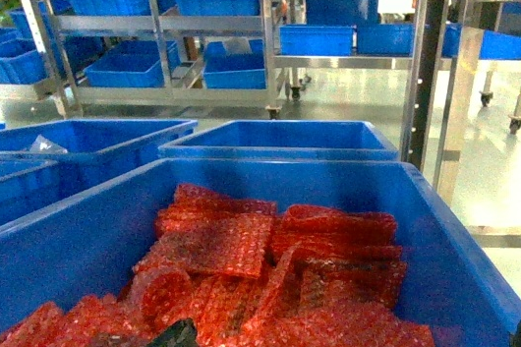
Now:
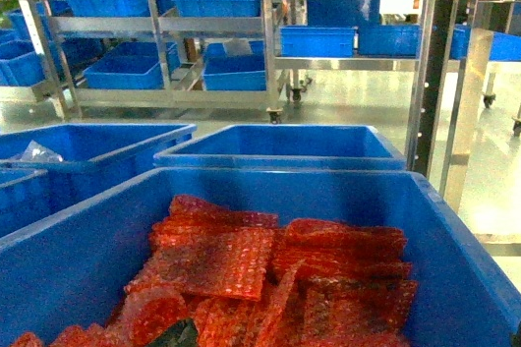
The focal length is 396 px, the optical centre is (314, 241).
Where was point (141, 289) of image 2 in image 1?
[148, 268]
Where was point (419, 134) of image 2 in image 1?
[413, 129]
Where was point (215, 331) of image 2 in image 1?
[218, 304]
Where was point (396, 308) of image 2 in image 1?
[387, 287]
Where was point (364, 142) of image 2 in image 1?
[360, 136]
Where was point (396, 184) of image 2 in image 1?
[388, 173]
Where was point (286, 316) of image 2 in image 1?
[283, 293]
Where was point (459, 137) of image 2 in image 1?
[451, 133]
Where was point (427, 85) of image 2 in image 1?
[420, 81]
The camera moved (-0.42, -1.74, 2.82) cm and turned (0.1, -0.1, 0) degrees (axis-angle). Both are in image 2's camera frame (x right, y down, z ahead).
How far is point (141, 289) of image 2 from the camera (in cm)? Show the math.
In image 1: (148, 268)
Lens distortion: small
Corrected for the turn = (148, 268) rotated by (-0.1, 0.1, 0) degrees = (149, 269)
Parallax in y = 269 - 289 = -20 px
Pixels from centre = 269 - 241 = 28 px
Depth = (focal length · move down - pixels from centre · move ahead) / parallax = (396 · (-1.74) - 28 · 2.82) / (-20) = (-689.04 - 78.96) / (-20) = -768 / (-20) = 38.4 cm
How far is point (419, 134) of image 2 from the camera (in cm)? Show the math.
In image 1: (413, 129)
Lens distortion: small
Corrected for the turn = (413, 129) rotated by (-0.1, 0.1, 0) degrees = (414, 130)
Parallax in x = 414 - 419 = -5 px, too small to triangulate
Estimated depth ≈ 75.9 cm
